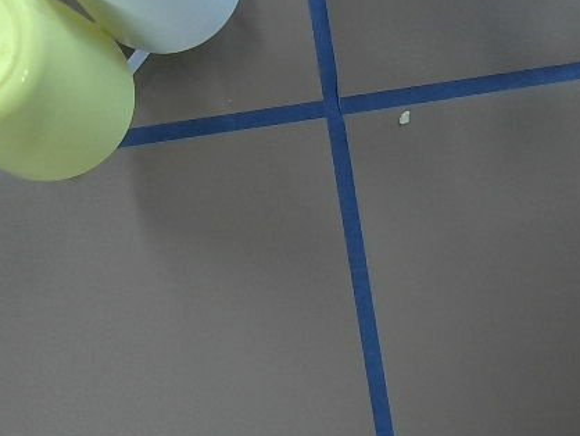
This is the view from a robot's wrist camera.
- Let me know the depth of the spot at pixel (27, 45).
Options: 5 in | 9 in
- 9 in
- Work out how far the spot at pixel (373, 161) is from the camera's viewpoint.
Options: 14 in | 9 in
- 14 in
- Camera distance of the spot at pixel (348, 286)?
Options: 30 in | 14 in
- 14 in
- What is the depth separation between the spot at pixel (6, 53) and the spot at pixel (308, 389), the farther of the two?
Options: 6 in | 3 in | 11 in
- 6 in
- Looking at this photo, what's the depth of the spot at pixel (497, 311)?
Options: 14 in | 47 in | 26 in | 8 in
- 14 in
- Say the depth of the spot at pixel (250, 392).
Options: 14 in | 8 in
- 14 in
